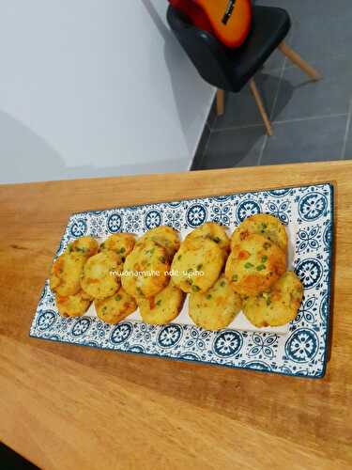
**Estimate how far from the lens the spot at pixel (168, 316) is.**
approximately 70.6 cm

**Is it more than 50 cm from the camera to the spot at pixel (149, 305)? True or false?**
true

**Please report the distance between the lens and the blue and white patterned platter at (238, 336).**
approximately 67.5 cm

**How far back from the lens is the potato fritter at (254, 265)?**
approximately 66.7 cm

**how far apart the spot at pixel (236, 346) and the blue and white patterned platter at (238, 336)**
approximately 1.3 cm

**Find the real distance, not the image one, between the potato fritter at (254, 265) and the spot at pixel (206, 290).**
approximately 7.0 cm

